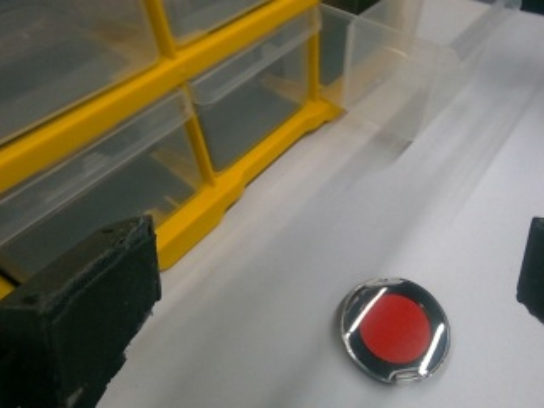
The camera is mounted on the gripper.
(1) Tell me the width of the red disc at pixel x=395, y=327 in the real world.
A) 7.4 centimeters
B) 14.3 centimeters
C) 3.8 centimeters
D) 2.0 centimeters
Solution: C) 3.8 centimeters
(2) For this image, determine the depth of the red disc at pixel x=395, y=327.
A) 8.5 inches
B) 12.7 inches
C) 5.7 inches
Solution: A) 8.5 inches
